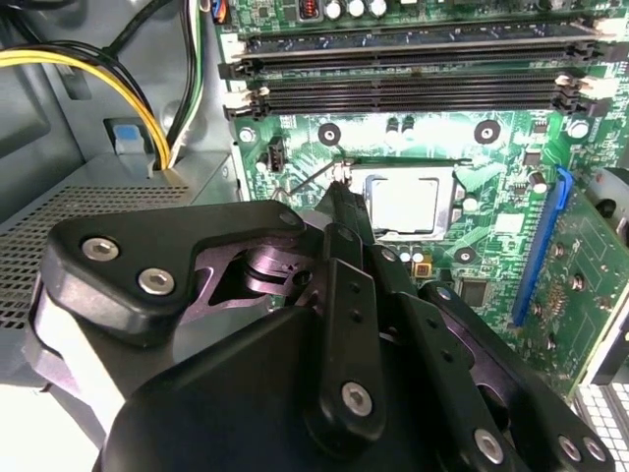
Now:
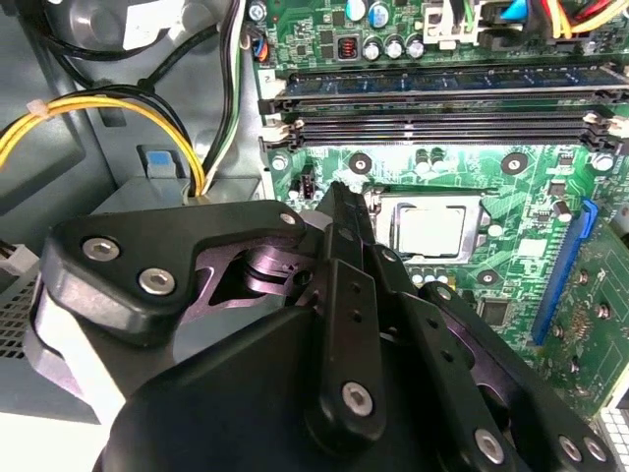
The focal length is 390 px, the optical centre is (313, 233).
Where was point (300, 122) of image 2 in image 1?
[265, 89]
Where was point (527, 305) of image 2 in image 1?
[506, 284]
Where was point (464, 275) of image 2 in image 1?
[441, 253]
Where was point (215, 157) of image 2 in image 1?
[180, 129]
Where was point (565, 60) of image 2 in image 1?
[535, 17]
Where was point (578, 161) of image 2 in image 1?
[553, 129]
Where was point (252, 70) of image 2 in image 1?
[214, 35]
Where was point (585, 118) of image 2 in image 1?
[557, 80]
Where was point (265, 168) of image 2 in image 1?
[234, 142]
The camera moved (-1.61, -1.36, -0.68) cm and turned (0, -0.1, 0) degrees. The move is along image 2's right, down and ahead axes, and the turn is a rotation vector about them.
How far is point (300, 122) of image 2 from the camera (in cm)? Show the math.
Same point in image 1: (265, 89)
Lens distortion: small
With the camera's turn undone = (265, 89) rotated by (0, 0.1, 0) degrees = (266, 89)
Shift in x = 266 − 300 = -34 px
Pixels from centre = 266 − 313 = -47 px
Depth = (focal length × move right − pixels from centre × move ahead) ÷ shift = (390 × (-1.61) − (-47) × (-0.68)) ÷ (-34) = (-627.9 − 31.96) ÷ (-34) = -659.86 ÷ (-34) = 19.4 cm
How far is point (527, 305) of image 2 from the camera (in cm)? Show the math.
Same point in image 1: (506, 284)
Lens distortion: small
With the camera's turn undone = (506, 284) rotated by (0, 0.1, 0) degrees = (507, 284)
Shift in y = 284 − 305 = -21 px
Pixels from centre = 284 − 233 = 51 px
Depth = (focal length × move down − pixels from centre × move ahead) ÷ shift = (390 × (-1.36) − 51 × (-0.68)) ÷ (-21) = (-530.4 − (-34.68)) ÷ (-21) = -495.72 ÷ (-21) = 23.6 cm
